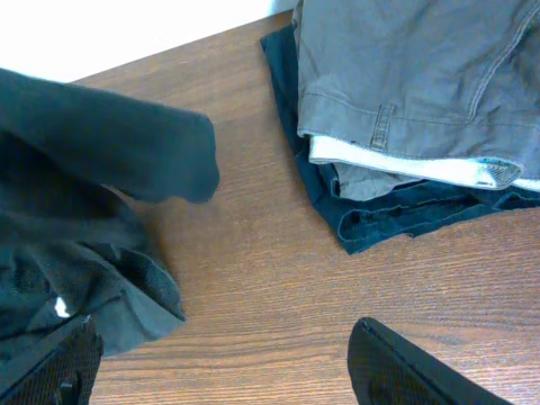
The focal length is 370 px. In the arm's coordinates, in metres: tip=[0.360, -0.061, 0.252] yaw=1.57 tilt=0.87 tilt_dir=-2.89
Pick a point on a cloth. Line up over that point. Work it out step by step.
Cloth: at (424, 206)
Spot straight below the gripper: (303, 352)
Gap right in the picture ≈ 0.117 m
Gap up in the picture ≈ 0.121 m
Picture right, in the arm's axes = (cos(yaw), sin(yaw)) = (cos(1.57), sin(1.57)) = (0.001, 1.000)
Picture up, in the arm's axes = (-sin(yaw), cos(yaw)) = (-1.000, 0.001)
Move = gap right · picture right + gap up · picture up = 0.117 · (0.001, 1.000) + 0.121 · (-1.000, 0.001) = (-0.121, 0.117) m
Target = tip + move = (0.360, -0.061) + (-0.121, 0.117) = (0.239, 0.056) m
Length of the move = √((-0.121)² + 0.117²) = 0.168 m
Lined up already (within 0.02 m)? 0.168 ≥ 0.02, so no
